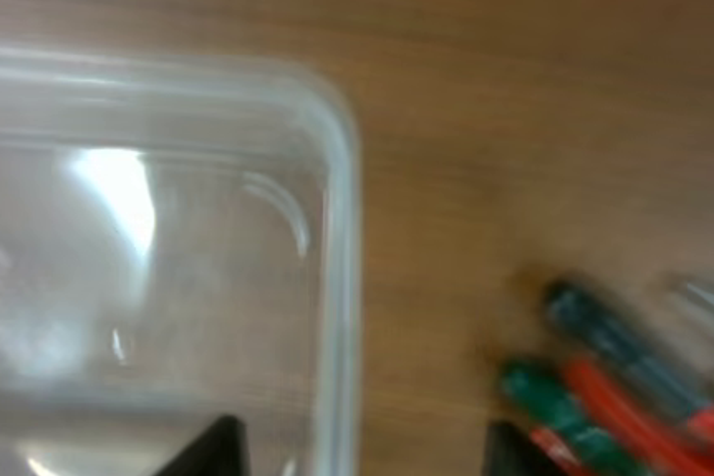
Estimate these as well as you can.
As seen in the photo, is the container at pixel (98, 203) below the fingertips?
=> No.
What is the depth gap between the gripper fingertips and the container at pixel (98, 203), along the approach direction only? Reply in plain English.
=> Approximately 0.135 m.
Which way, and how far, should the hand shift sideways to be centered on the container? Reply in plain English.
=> It's 0.110 m to the left.
